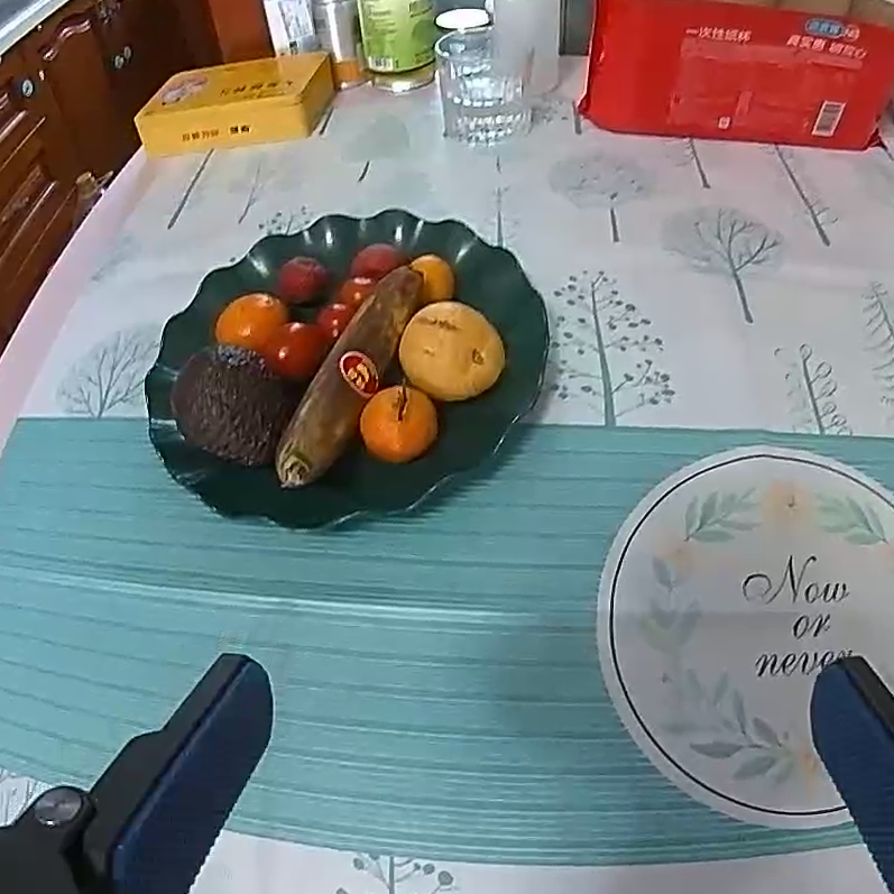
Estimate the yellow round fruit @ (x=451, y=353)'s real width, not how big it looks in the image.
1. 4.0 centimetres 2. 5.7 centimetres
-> 2. 5.7 centimetres
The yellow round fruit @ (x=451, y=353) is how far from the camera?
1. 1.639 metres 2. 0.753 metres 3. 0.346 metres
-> 3. 0.346 metres
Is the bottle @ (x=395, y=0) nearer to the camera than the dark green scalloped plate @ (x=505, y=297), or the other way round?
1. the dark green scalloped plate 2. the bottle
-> 1. the dark green scalloped plate
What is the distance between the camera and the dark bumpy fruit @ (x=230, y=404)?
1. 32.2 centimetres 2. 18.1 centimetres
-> 1. 32.2 centimetres
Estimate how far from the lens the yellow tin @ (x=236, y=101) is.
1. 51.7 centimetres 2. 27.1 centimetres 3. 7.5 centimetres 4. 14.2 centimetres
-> 1. 51.7 centimetres
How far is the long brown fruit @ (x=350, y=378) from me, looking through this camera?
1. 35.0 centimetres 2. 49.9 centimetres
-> 1. 35.0 centimetres
